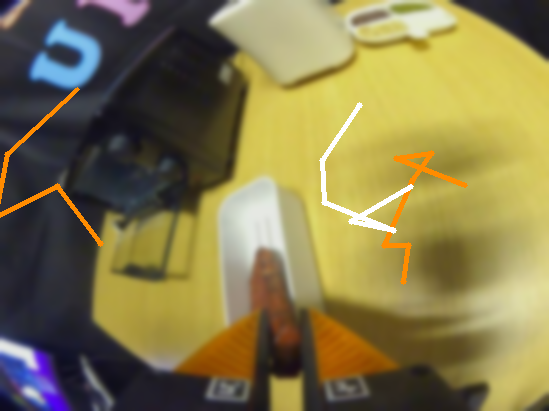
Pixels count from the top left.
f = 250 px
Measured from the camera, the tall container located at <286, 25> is 0.212 m away.
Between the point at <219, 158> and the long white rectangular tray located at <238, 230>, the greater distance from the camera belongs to the point at <219, 158>.
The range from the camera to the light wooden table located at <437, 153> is 0.179 m.
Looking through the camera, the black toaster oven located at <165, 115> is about 0.255 m away.
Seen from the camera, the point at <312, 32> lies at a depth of 0.225 m.
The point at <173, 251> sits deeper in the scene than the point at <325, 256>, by 0.154 m.
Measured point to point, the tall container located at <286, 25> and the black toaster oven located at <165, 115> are 0.179 m apart.
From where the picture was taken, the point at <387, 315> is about 0.165 m away.
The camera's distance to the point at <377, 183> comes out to 0.208 m.
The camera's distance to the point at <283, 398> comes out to 0.174 m.
